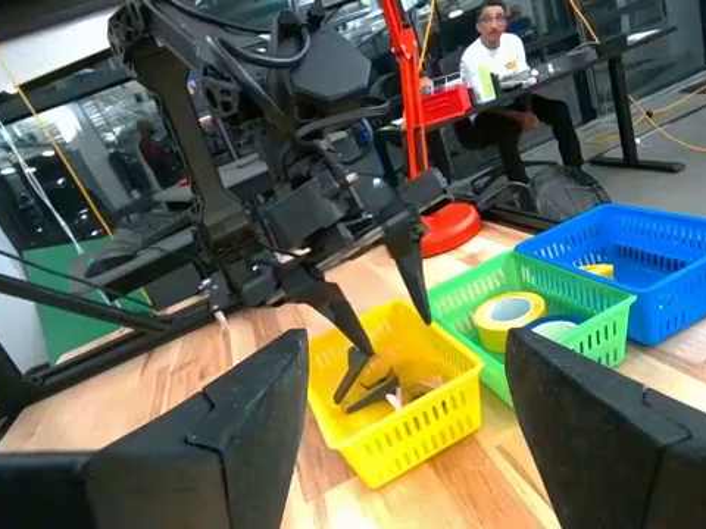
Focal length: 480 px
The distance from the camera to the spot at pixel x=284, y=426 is 0.084 m.
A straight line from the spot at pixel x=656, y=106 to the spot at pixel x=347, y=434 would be 4.094 m long.
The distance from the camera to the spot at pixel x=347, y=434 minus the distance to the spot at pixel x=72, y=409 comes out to -0.257 m.
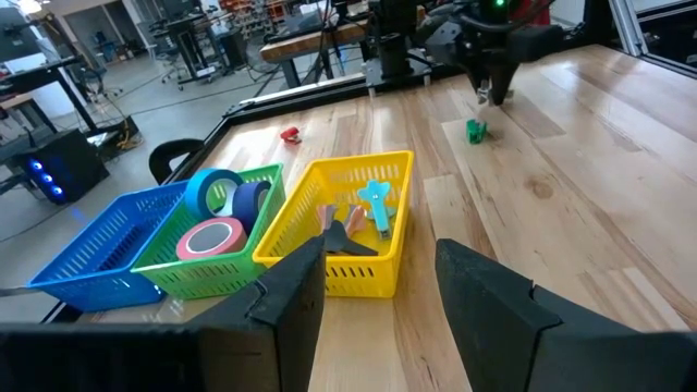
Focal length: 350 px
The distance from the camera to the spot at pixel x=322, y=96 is 0.734 m.
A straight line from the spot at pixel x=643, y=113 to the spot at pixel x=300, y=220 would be 0.421 m long.
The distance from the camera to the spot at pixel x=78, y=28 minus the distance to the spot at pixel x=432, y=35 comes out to 3.542 m.
